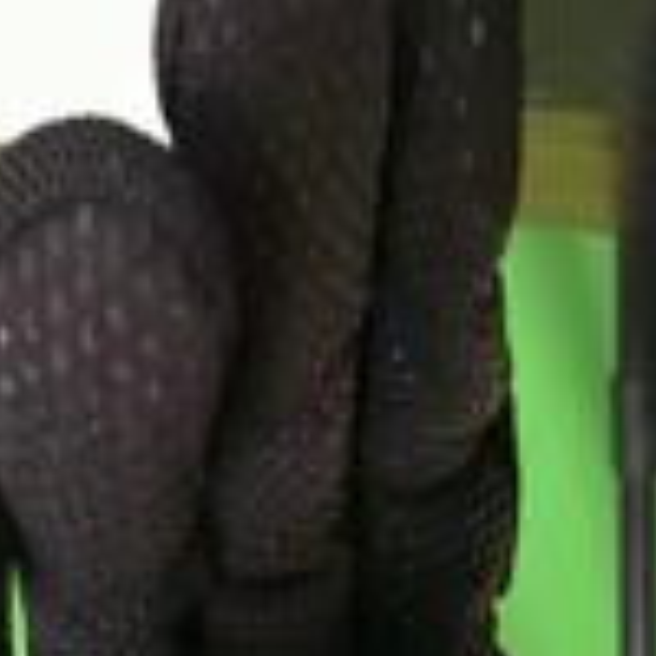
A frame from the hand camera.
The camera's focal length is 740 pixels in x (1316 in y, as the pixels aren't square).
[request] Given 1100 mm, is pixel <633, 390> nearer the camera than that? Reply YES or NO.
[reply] YES
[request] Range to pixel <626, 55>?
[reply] About 21.4 cm from the camera.
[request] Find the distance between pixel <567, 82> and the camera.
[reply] 22.9 cm.
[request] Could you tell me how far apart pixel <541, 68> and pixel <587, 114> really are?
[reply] ~3.7 cm
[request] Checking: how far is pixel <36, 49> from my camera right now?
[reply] Roughly 20.4 cm from the viewpoint.
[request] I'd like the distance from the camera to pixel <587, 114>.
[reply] 25.2 cm from the camera.
